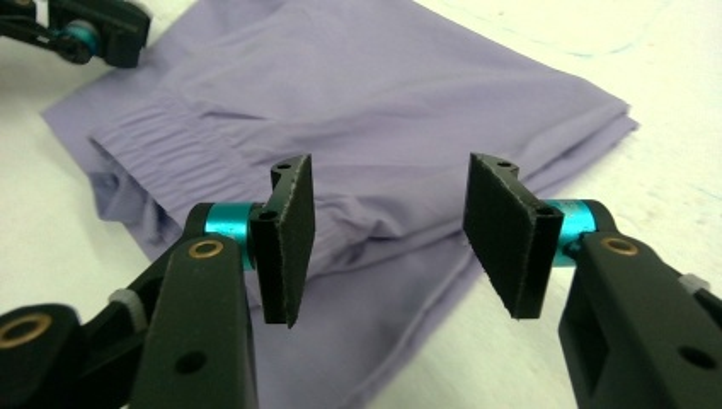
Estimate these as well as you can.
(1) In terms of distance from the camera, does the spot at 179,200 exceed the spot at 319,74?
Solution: no
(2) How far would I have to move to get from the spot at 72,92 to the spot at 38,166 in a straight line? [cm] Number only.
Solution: 5.2
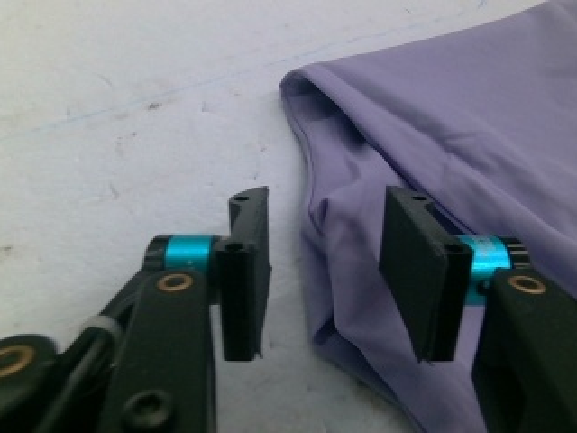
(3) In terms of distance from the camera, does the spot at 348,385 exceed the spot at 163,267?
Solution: yes
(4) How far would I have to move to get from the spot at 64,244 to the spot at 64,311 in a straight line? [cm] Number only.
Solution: 2.0
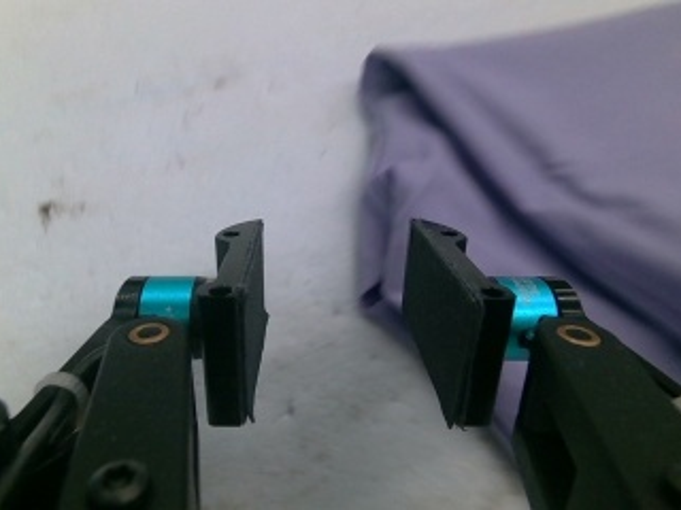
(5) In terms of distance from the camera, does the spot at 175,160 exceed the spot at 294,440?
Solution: yes
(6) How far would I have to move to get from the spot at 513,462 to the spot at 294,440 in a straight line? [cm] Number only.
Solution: 5.1
